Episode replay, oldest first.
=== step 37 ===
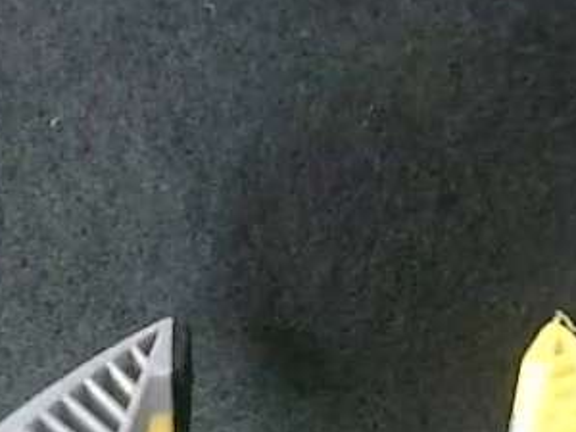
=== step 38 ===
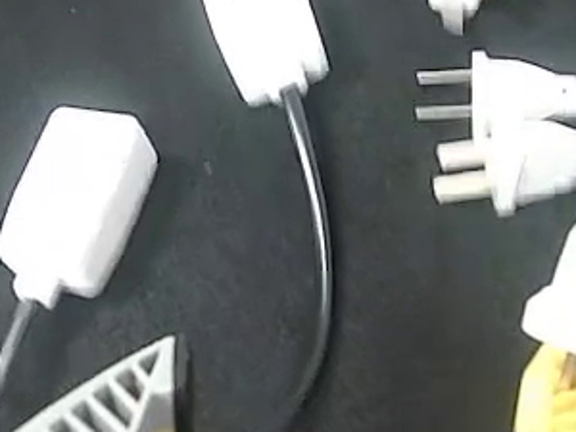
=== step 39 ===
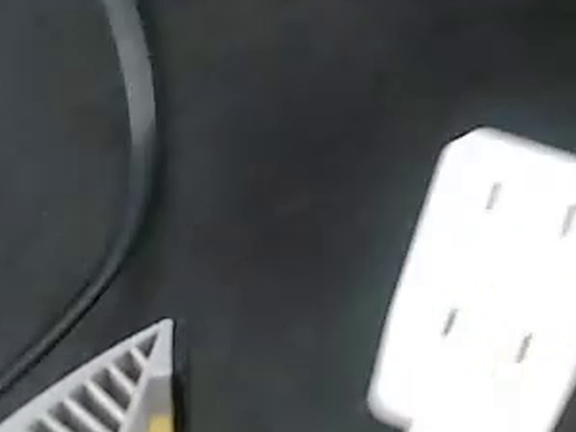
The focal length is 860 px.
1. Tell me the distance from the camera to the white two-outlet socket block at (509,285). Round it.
0.16 meters
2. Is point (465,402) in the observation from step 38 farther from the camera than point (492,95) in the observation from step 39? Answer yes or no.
yes
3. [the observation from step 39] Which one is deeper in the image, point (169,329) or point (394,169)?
point (394,169)
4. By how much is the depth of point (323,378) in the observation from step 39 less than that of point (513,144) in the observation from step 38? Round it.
0.07 meters
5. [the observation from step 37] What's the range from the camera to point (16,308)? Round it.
0.15 meters
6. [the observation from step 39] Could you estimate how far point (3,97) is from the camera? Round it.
0.19 meters
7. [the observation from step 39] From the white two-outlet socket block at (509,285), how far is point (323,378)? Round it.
0.04 meters
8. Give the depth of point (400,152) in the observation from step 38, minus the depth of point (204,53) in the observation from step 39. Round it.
0.08 meters
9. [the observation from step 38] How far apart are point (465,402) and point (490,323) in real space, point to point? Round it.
0.02 meters
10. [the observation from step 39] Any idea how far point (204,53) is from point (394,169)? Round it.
0.05 meters
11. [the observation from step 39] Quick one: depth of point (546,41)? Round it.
0.17 meters
